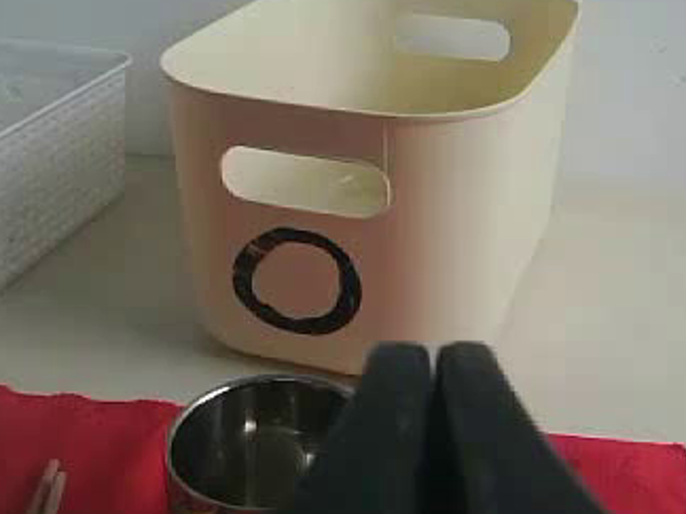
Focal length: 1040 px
- distance between the cream bin seen at (369, 159) and the steel cup seen at (244, 466): 138 millimeters
- range offset the surface at (89, 223) behind the cream bin seen at (369, 159): 199 millimeters
- depth of the surface at (636, 7): 633 millimeters
- the surface at (557, 309) depth from viewpoint: 555 millimeters
- the steel cup seen at (244, 466) observed depth: 378 millimeters
- depth at the surface at (420, 366): 109 millimeters
- the surface at (636, 7) → the surface at (420, 366) length: 577 millimeters
